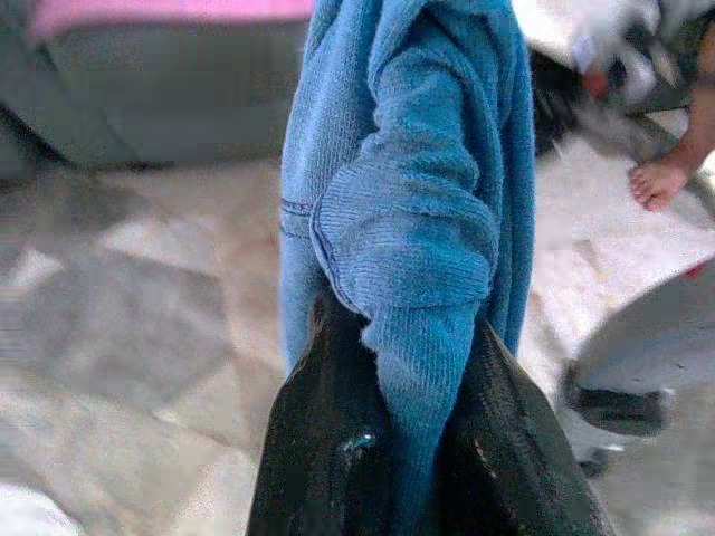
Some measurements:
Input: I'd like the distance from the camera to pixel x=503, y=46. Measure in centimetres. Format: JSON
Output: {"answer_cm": 8.1}
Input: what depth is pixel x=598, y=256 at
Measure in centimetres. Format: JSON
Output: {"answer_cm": 98.7}
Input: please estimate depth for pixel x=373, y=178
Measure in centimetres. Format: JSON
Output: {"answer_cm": 7.1}
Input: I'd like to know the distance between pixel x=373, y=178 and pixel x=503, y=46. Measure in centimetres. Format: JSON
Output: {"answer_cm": 3.7}
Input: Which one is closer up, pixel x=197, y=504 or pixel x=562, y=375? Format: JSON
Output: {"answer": "pixel x=562, y=375"}
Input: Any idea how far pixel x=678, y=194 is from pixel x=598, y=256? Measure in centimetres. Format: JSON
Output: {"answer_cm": 30.1}
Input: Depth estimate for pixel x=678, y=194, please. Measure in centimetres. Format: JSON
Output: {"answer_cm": 107.7}
